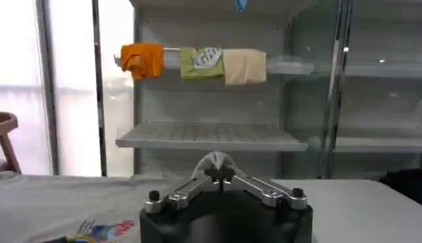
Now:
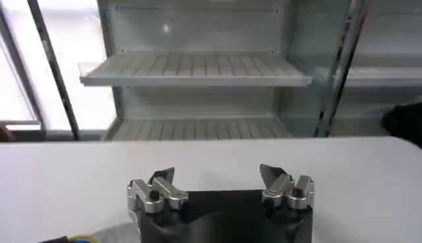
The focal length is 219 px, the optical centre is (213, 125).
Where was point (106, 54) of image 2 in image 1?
[133, 123]
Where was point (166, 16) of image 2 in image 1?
[186, 95]
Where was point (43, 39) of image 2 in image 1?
[98, 108]
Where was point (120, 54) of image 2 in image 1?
[145, 123]
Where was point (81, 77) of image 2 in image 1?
[116, 140]
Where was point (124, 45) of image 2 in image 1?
[149, 117]
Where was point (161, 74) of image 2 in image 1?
[181, 139]
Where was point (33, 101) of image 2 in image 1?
[56, 162]
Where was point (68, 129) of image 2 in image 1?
hidden
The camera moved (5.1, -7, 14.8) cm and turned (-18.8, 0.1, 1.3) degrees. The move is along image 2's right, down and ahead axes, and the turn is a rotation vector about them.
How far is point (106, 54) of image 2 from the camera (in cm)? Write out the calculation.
Same point in image 1: (133, 123)
Lens distortion: small
Without the rotation = (133, 123) rotated by (18.8, -0.1, -1.3) degrees = (127, 50)
Disparity in x = 127 − 106 = 21 px
Pixels from centre = 127 − 213 = -86 px
Depth = (focal length × move right − pixels from centre × move ahead) ÷ disparity = (219 × 5.1 − (-86) × 14.8) ÷ 21 = (1116.9 − (-1272.8)) ÷ 21 = 2389.7 ÷ 21 = 113.8 cm
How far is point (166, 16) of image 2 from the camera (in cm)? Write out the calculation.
Same point in image 1: (186, 95)
Lens distortion: small
Without the rotation = (186, 95) rotated by (18.8, -0.1, -1.3) degrees = (181, 16)
Disparity in x = 181 − 166 = 15 px
Pixels from centre = 181 − 213 = -32 px
Depth = (focal length × move right − pixels from centre × move ahead) ÷ disparity = (219 × 5.1 − (-32) × 14.8) ÷ 15 = (1116.9 − (-473.6)) ÷ 15 = 1590.5 ÷ 15 = 106.0 cm
